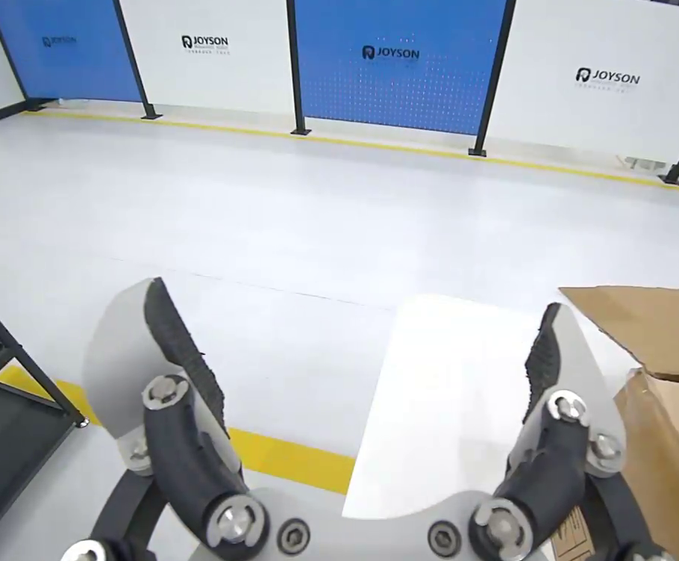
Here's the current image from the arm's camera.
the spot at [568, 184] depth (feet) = 7.6
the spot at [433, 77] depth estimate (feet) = 8.1
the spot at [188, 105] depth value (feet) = 10.0
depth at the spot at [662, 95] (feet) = 6.9
